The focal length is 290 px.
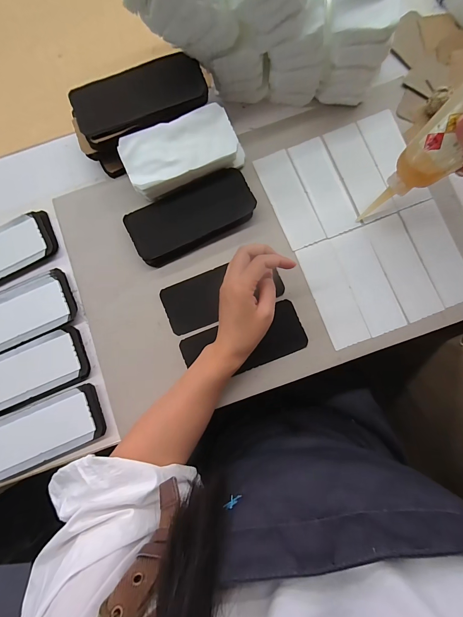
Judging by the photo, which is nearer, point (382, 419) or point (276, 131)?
point (276, 131)

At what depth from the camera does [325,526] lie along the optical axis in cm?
20.5

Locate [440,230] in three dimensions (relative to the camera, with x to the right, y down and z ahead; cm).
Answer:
(29.1, -10.8, 40.3)

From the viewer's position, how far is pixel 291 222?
0.416m

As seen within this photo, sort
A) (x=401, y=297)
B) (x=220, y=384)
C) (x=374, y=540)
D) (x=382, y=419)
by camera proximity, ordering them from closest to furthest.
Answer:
(x=374, y=540)
(x=220, y=384)
(x=401, y=297)
(x=382, y=419)

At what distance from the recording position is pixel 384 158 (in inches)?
16.25

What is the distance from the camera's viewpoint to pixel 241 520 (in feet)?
0.732

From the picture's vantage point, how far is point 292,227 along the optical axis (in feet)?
1.361

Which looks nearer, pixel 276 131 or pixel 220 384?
pixel 220 384

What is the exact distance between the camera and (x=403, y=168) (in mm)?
344

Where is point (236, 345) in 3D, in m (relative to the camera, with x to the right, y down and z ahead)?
(0.006, 0.043, 0.334)

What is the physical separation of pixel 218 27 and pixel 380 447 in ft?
2.085

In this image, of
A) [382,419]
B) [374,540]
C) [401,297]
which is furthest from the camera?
[382,419]

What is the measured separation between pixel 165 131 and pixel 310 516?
0.436 metres

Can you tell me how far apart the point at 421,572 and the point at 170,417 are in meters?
0.246

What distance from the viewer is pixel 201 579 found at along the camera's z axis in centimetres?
17.0

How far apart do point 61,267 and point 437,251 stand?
1.732 feet

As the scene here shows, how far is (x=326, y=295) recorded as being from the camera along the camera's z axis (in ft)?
1.313

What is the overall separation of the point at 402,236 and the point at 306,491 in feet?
1.151

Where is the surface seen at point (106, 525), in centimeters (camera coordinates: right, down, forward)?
(-11.9, 20.6, 27.4)

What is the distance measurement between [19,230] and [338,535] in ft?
1.646

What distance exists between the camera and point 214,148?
37.8 cm

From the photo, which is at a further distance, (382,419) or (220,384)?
(382,419)
